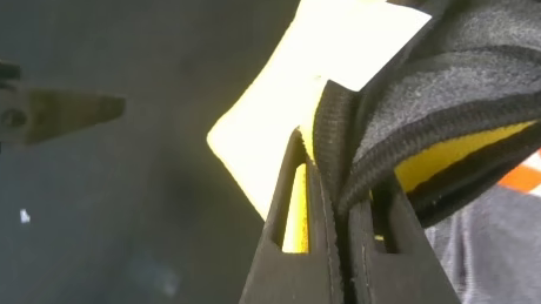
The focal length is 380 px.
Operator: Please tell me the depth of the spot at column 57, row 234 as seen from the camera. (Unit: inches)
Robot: 17.1
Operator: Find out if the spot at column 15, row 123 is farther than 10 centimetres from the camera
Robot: yes
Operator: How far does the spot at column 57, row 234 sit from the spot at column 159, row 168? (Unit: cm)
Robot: 14.9
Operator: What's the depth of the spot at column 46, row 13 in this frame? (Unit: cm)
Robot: 46.2
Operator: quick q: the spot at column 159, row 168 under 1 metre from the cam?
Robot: yes
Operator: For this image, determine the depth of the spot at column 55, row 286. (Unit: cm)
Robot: 42.9
